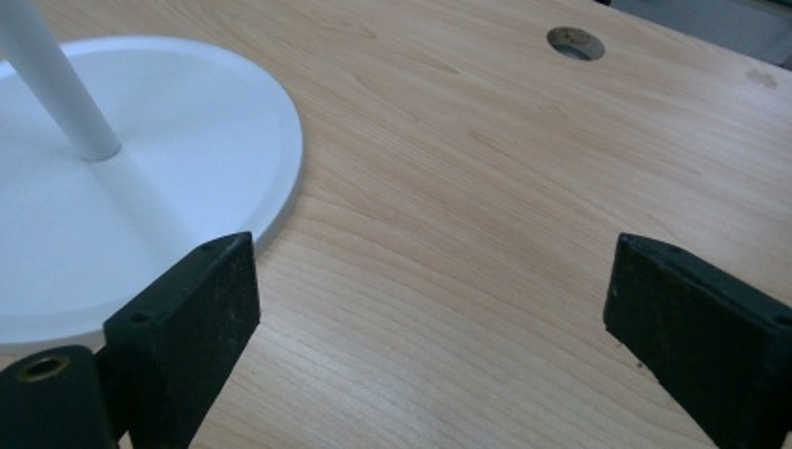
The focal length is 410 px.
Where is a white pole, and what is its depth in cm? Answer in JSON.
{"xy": [28, 43], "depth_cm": 16.0}
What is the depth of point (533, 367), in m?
0.181
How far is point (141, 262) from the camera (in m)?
0.181
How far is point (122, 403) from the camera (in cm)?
6.1
